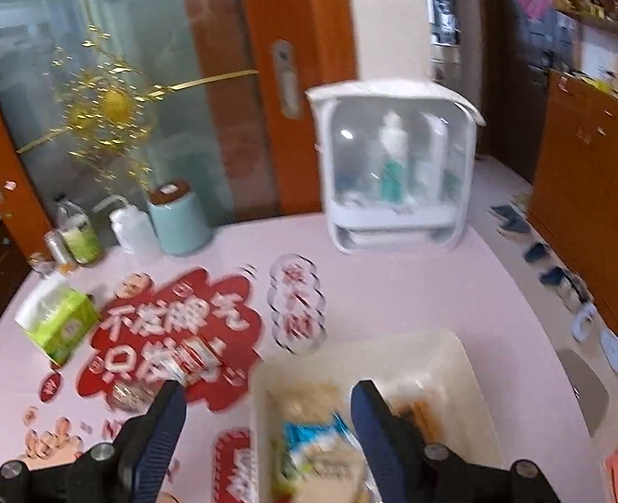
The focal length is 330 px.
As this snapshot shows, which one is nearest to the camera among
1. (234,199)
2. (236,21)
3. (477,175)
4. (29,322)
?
(29,322)

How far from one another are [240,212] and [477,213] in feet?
5.970

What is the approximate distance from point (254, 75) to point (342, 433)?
0.614 m

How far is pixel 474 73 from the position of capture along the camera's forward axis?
2.465 metres

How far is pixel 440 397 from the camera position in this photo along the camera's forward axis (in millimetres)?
357

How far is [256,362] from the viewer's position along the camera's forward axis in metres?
0.447

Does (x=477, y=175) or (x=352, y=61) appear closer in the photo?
(x=352, y=61)

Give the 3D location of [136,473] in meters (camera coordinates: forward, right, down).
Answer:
(0.060, -0.042, 0.054)

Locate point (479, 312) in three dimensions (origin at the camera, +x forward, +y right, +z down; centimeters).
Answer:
(48.6, 28.2, 8.8)

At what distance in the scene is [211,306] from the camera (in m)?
0.538

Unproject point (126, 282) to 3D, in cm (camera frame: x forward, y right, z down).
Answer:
(60.8, -37.5, 5.6)

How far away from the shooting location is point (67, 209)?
58.6 cm

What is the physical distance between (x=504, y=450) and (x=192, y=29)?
83.8 centimetres

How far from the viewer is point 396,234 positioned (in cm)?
58.3

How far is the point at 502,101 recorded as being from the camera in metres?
2.461

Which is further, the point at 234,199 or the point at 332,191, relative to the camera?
the point at 234,199

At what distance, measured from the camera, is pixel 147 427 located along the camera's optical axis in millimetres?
77

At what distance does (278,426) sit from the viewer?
0.347 metres

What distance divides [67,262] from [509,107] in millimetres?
3260

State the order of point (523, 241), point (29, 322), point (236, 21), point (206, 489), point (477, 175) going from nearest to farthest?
point (206, 489)
point (29, 322)
point (236, 21)
point (523, 241)
point (477, 175)

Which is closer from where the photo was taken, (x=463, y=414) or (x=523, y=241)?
(x=463, y=414)

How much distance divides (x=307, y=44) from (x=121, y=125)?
1.331 feet

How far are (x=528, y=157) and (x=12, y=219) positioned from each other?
3.249 m
